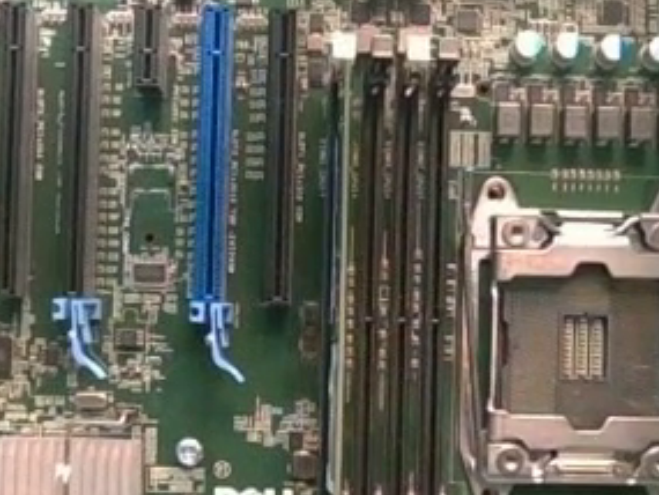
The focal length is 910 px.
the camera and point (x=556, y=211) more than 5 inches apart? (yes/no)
yes
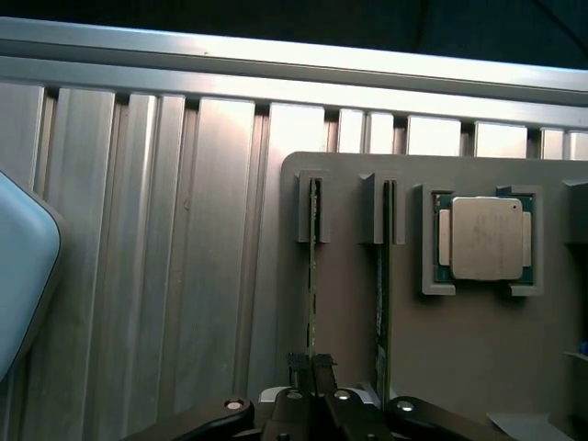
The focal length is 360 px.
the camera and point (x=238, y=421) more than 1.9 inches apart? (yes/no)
yes
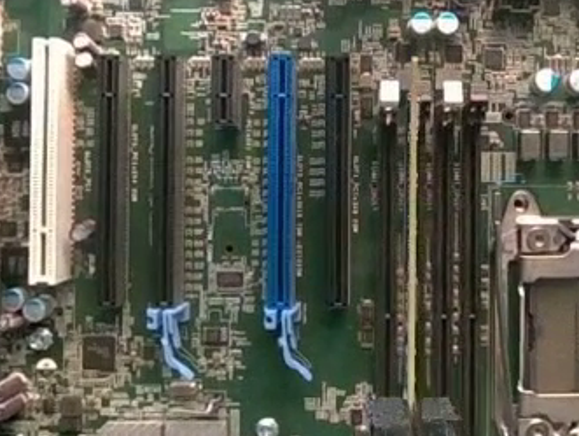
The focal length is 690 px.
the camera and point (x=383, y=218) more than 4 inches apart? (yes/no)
yes
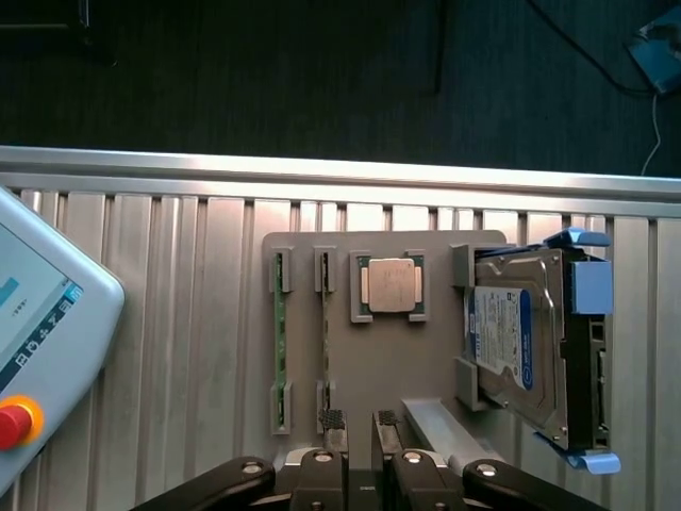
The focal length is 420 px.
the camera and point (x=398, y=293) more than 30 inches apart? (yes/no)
no
